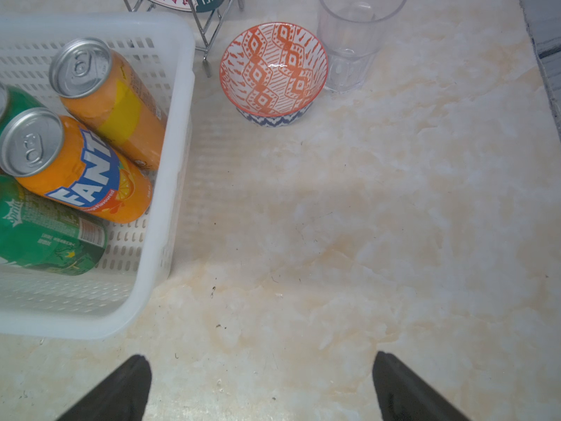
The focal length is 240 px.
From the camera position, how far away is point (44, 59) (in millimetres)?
247

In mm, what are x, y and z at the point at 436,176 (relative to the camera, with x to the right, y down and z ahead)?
(172, -34, 278)

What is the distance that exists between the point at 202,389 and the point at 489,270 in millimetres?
307

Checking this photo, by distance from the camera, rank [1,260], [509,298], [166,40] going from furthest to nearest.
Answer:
[509,298] > [166,40] > [1,260]

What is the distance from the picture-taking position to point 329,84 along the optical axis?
0.304m

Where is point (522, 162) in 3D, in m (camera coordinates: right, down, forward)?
(0.262, -0.048, 0.281)

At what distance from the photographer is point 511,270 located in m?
0.250

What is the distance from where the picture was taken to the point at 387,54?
325mm

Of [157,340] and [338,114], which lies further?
[338,114]

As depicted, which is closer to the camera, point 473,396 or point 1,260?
point 1,260

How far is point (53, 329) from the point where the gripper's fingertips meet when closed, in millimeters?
153

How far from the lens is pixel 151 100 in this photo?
0.231 meters

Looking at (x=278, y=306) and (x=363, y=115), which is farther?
(x=363, y=115)

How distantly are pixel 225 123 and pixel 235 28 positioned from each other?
0.145m

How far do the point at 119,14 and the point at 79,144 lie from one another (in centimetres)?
13.4

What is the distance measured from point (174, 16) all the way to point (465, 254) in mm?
353

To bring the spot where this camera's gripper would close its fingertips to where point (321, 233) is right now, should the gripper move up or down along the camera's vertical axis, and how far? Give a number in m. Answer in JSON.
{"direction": "up", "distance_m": 0.030}

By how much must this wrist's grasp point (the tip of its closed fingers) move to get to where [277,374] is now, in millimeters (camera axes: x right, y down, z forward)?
(3, 95, 132)

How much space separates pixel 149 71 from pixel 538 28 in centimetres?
47.3

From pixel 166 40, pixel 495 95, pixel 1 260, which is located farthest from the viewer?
pixel 495 95

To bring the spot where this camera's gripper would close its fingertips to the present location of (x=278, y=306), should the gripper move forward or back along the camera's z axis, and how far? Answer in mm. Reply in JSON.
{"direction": "forward", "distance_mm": 148}

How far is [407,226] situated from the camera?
0.863 ft

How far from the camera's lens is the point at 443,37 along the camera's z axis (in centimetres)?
33.0

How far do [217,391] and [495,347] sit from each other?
26.6 cm

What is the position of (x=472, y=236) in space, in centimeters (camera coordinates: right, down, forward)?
(19.7, 2.6, 25.9)

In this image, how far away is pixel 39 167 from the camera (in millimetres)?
155

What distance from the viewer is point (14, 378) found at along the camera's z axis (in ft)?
0.727
